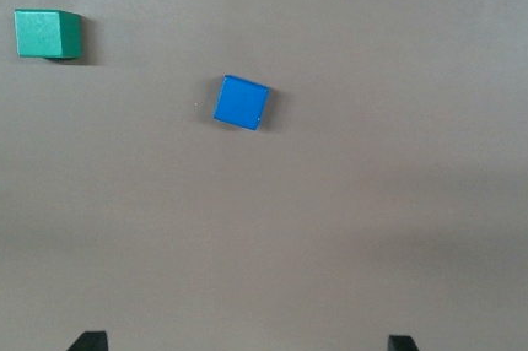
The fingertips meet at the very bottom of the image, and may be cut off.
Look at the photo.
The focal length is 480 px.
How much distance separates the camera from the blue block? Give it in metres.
0.526
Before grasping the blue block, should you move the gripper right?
no
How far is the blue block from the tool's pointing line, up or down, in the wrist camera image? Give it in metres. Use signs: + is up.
0.093
